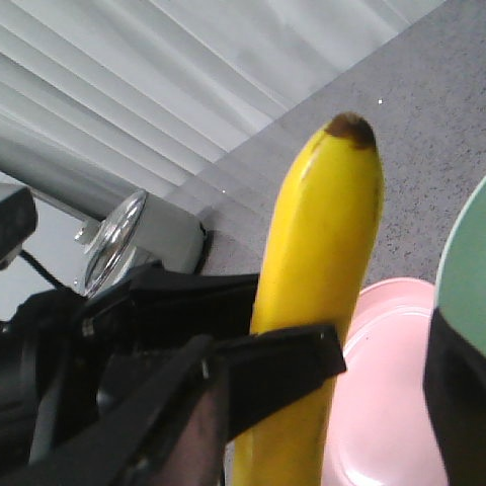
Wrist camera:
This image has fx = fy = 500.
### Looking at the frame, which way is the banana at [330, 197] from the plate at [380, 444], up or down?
up

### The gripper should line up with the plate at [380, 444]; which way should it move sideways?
right

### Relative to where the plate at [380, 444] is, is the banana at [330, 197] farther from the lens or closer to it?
closer

